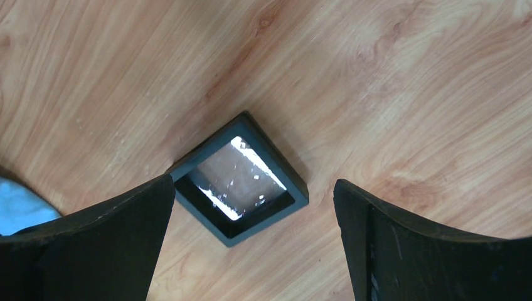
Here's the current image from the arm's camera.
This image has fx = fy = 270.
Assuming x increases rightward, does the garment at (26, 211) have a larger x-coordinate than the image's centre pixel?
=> no
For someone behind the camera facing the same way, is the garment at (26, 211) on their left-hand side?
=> yes
